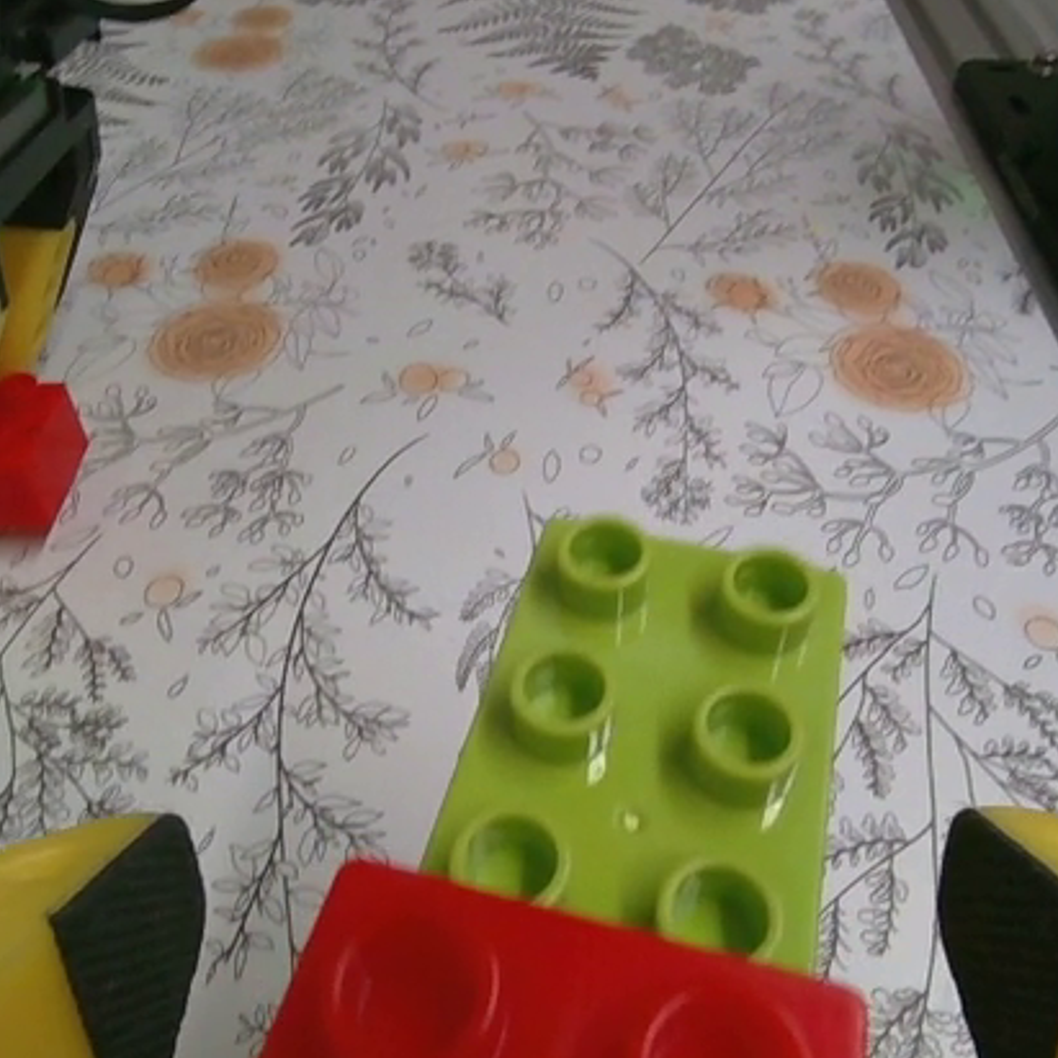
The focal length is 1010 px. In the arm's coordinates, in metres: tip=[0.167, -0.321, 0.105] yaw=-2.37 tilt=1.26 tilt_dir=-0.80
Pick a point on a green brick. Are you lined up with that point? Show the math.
Green brick: pixel (657, 734)
Going straight down, the gripper lands at: (568, 857)
Error right in the picture ≈ 0.008 m
Error up in the picture ≈ 0.004 m
Picture right, in the arm's axes = (cos(yaw), sin(yaw)) = (cos(-2.37), sin(-2.37)) = (-0.717, -0.697)
Picture up, in the arm's axes = (-sin(yaw), cos(yaw)) = (0.697, -0.717)
Move = error right × picture right + error up × picture up = 0.008 × (-0.717, -0.697) + 0.004 × (0.697, -0.717) = (-0.003, -0.008) m
Target = tip + move = (0.167, -0.321) + (-0.003, -0.008) = (0.164, -0.329) m
Length of the move = √((-0.003)² + (-0.008)²) = 0.009 m
Lined up (within 0.02 m)? 0.009 < 0.02, so yes
